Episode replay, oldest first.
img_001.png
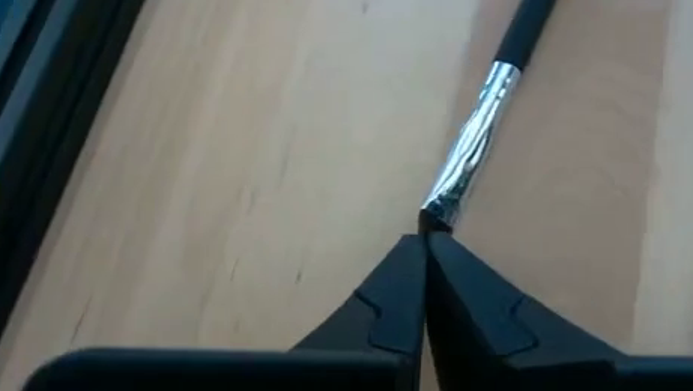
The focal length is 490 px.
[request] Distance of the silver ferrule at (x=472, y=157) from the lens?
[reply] Around 10.9 cm.
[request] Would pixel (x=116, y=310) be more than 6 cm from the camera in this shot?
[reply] Yes.
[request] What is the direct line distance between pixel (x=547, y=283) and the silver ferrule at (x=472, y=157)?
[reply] Around 3.2 cm.
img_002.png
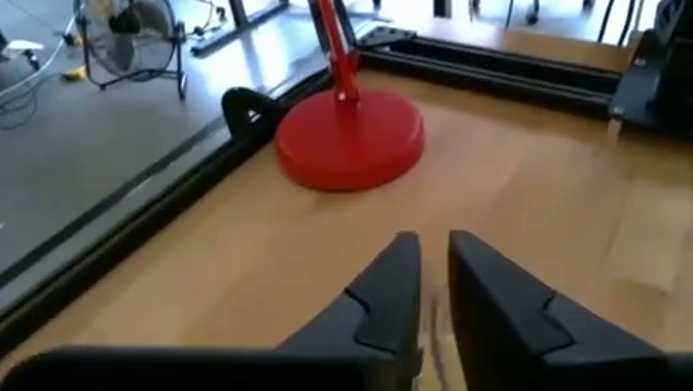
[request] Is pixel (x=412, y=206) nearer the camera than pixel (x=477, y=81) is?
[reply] Yes.
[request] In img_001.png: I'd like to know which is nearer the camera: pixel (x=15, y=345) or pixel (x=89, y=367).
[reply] Pixel (x=89, y=367).
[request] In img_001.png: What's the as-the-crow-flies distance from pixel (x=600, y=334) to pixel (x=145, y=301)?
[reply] Around 10.1 cm.
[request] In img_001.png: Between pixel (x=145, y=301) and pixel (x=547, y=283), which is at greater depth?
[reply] Pixel (x=145, y=301).
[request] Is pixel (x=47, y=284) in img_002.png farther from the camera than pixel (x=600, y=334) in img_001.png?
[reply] Yes.
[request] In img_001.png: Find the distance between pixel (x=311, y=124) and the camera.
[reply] Around 12.1 cm.
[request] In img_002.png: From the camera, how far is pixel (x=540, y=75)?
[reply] Around 53.0 cm.
